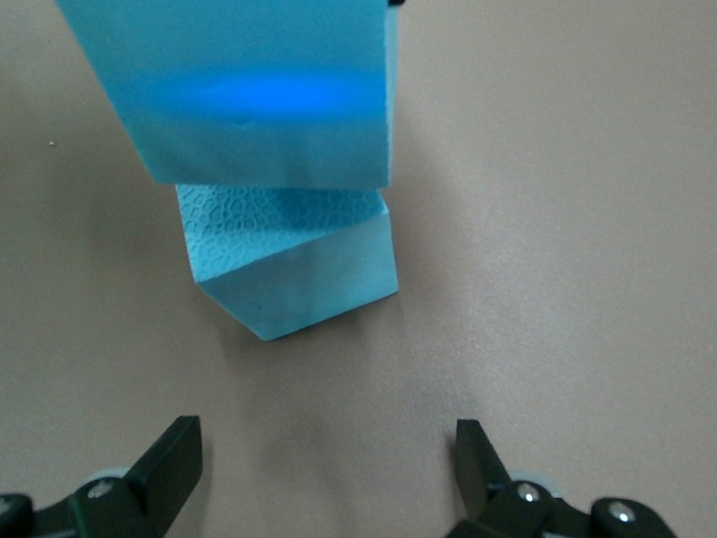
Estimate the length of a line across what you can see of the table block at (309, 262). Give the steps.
Real size: about 6.9 cm
Endpoints: (189, 262), (394, 262)
Size in pixels = 394 - 189 = 205 px
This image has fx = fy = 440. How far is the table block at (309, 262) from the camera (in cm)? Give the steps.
Depth = focal length * real size / size in pixels = 440 * 6.9 / 205 = 14.8 cm
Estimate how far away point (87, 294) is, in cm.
20.0
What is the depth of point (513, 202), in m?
0.195
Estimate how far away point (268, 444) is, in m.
0.165
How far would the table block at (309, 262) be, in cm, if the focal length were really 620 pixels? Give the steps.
Depth = focal length * real size / size in pixels = 620 * 6.9 / 205 = 20.9 cm
